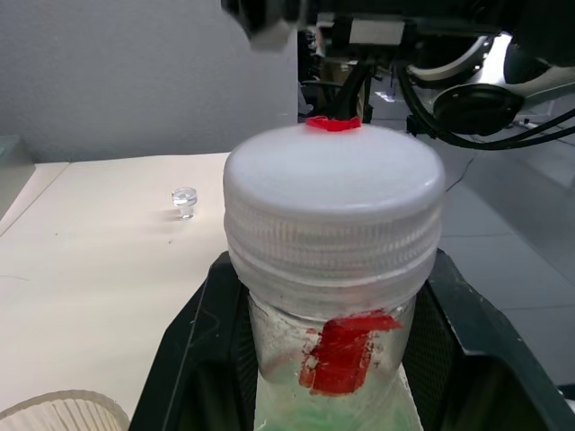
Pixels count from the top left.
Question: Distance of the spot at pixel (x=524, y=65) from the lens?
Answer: about 0.252 m

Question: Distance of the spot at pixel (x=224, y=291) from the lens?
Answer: about 0.067 m

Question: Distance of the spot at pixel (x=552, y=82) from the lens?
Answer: about 0.250 m

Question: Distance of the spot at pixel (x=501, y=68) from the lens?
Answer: about 0.259 m

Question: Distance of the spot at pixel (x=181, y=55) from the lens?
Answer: about 0.551 m

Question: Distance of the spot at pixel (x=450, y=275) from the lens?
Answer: about 0.068 m

